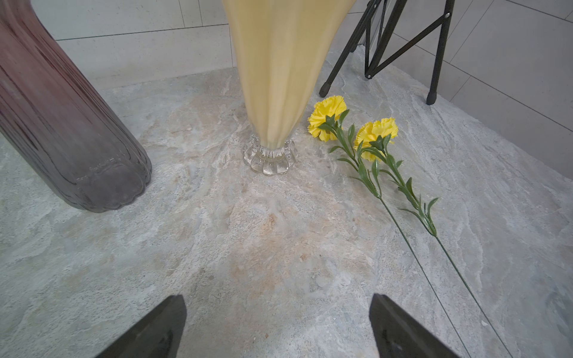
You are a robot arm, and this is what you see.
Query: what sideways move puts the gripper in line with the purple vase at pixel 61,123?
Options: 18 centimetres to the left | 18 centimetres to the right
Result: 18 centimetres to the left
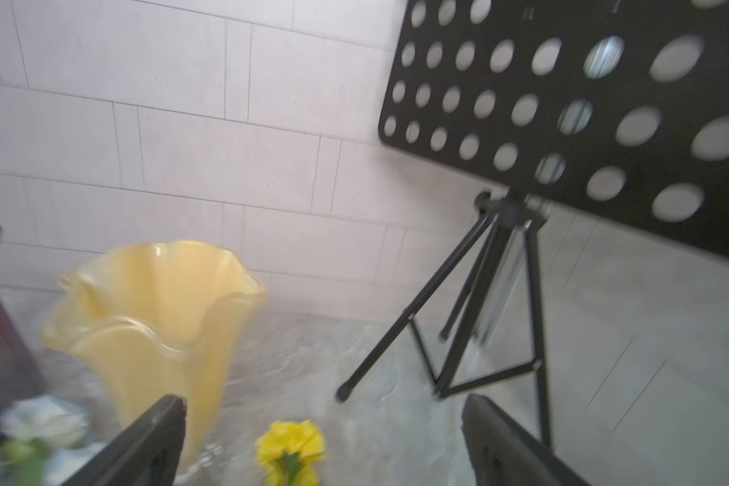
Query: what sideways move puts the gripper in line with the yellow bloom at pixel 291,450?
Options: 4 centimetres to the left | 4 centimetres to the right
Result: 4 centimetres to the left
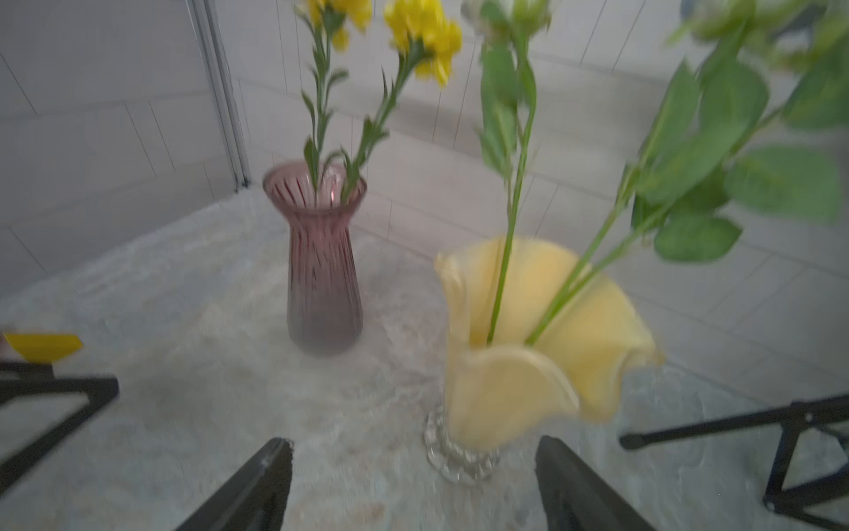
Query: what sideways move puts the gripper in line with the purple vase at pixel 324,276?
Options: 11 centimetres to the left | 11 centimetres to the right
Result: 11 centimetres to the left
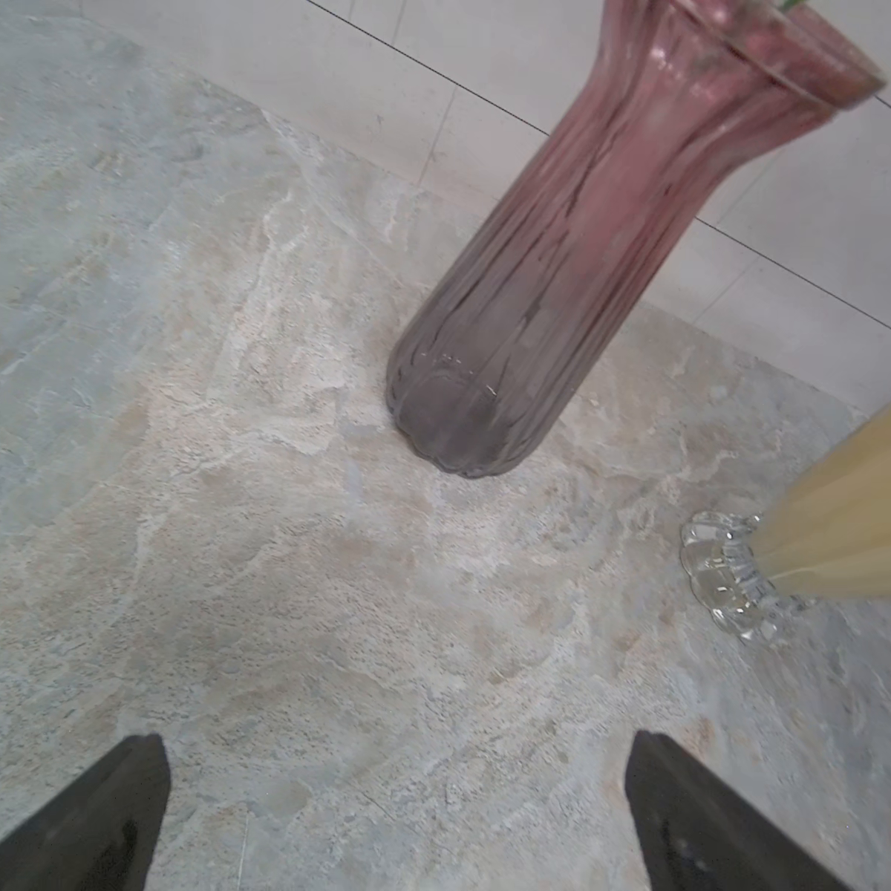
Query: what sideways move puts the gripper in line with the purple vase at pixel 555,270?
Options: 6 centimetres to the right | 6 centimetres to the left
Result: 6 centimetres to the right
